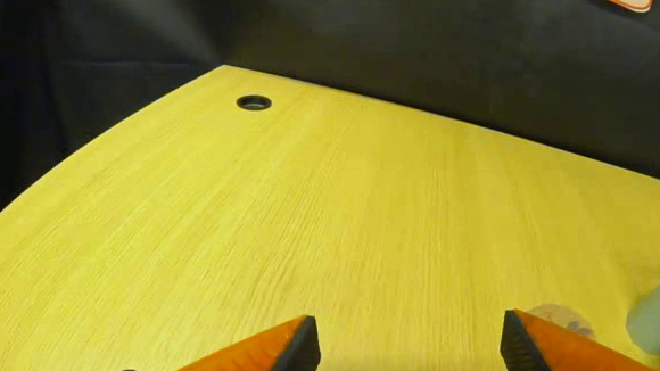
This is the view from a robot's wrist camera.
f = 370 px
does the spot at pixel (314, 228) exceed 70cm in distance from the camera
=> No.
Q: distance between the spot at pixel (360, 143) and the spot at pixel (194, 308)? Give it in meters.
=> 0.325m.
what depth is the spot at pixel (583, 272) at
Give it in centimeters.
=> 31.1cm.
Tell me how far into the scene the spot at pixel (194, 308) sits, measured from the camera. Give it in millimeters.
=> 240mm.
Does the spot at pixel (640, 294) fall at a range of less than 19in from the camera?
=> Yes.
